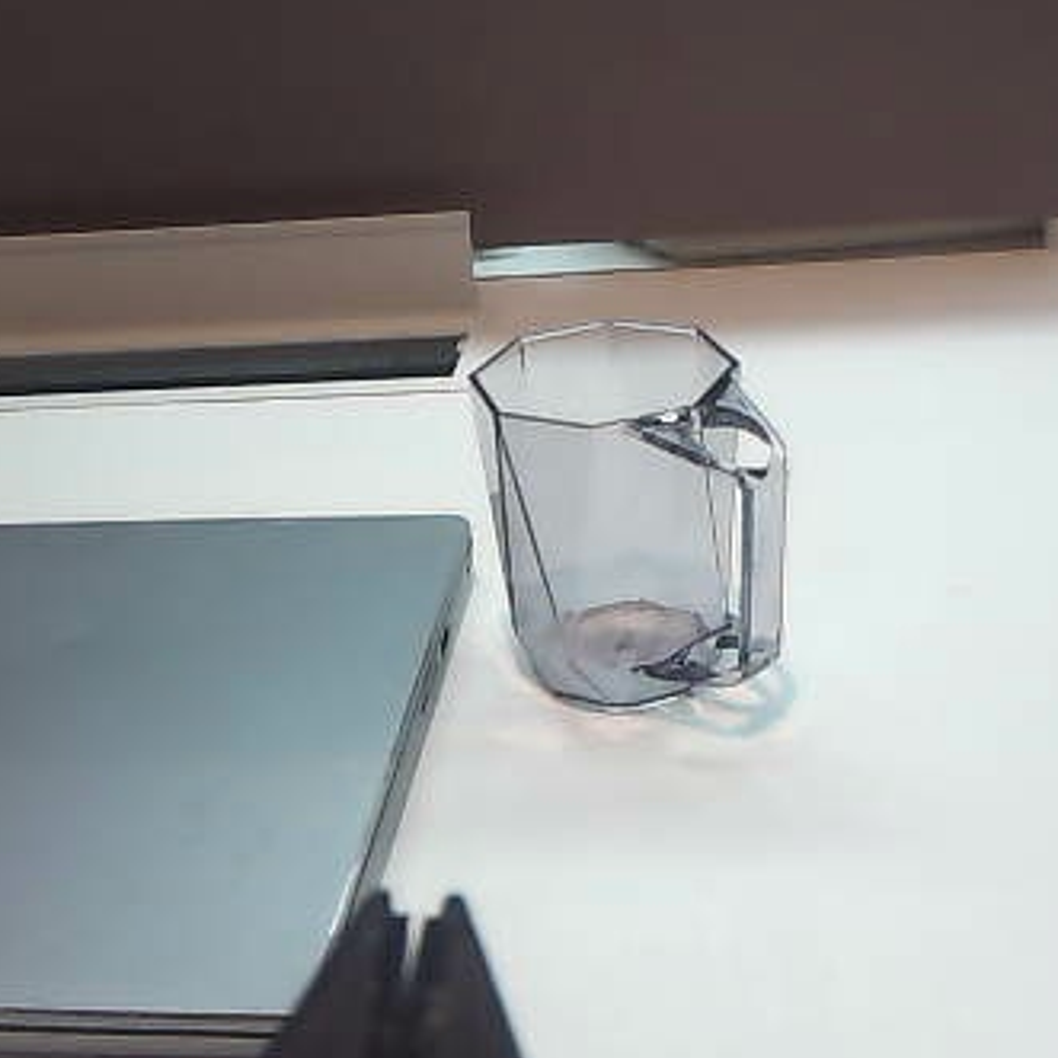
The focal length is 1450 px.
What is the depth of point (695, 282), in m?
0.79
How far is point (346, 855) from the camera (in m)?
0.37
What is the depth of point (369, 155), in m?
0.79
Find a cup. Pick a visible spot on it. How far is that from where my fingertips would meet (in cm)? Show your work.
Where the fingertips would meet: at (419, 954), depth ≈ 9.6 cm
Cup: at (634, 458), depth ≈ 41.0 cm
Forward = object depth - fingertip depth = 41.0 - 9.6 = 31.4 cm
Right of the fingertips ≈ 3.1 cm
Down from the fingertips ≈ -1.7 cm
Straight-line distance = √(forward² + right² + down²) = √(31.4² + 3.1² + (-1.7)²) = 31.6 cm
